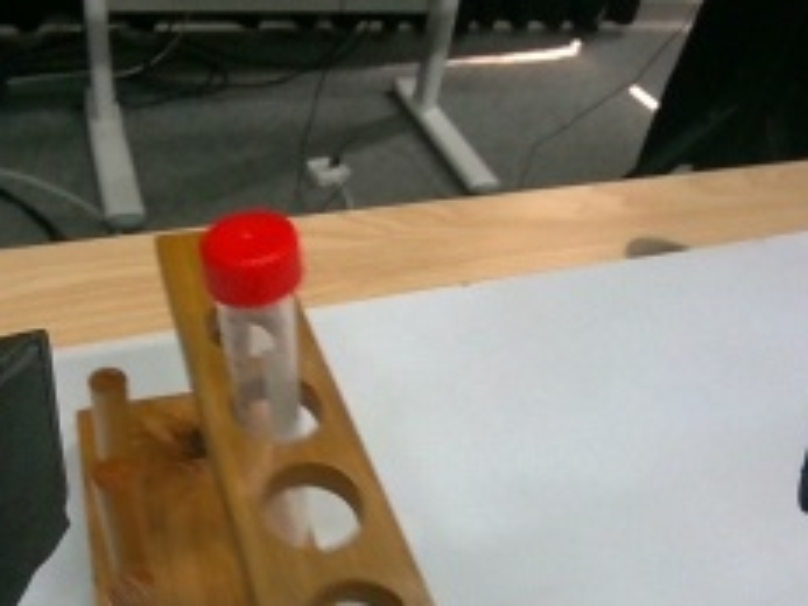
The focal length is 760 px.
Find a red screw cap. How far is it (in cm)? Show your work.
Location: (250, 243)
Edge pixels: (203, 267), (300, 251)
Size in pixels = sqrt((300 - 203)^2 + (267 - 251)^2) = 98 px
Real size: about 2.0 cm
Distance from the camera = focal length * real size / size in pixels = 760 * 2.0 / 98 = 15.5 cm
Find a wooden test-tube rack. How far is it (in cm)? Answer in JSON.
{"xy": [222, 586], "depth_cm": 22.4}
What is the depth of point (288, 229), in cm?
15.8
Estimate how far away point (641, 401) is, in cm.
33.0
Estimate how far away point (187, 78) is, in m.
1.839
